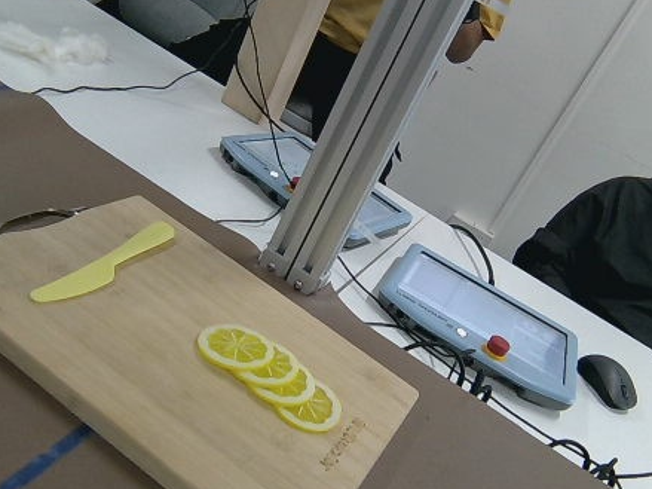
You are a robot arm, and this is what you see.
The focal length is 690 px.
Q1. What distance is the spot at [401, 471] from the camera at?
A1. It's about 52.6cm away.

Q2. Find the distance between the spot at [542, 60] and the camera.
A2. Roughly 232.4cm.

Q3. Quick one: depth of the spot at [107, 424]?
A3. Around 42.8cm.

Q4. Give me the depth of the spot at [458, 422].
A4. Close to 61.3cm.

Q5. Checking: how far is the spot at [251, 280] from my camera right now?
A5. Estimated at 63.2cm.

Q6. Compute the depth of the spot at [303, 306] in camera coordinates.
A6. Roughly 64.6cm.

Q7. Measure the spot at [305, 12] to the spot at [401, 471], straight line.
A7. Around 95.4cm, point to point.

Q8. Depth of the spot at [305, 12] from the viewer?
A8. About 126.3cm.

